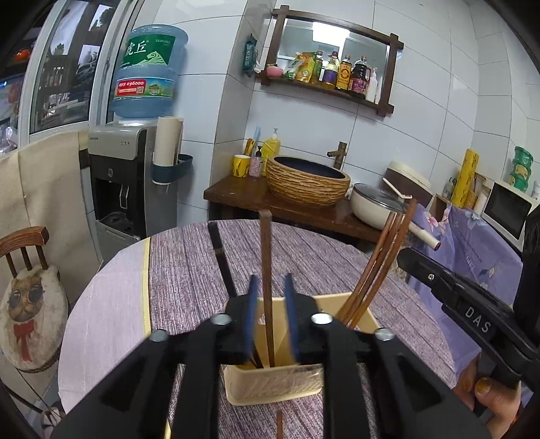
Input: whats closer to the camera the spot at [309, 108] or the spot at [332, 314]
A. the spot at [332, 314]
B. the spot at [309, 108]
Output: A
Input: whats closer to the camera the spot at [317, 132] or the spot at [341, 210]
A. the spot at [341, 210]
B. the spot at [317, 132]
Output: A
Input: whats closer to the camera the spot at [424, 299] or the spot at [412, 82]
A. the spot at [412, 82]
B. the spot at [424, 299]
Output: B
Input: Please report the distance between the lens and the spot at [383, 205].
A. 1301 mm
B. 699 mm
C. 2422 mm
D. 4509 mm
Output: B
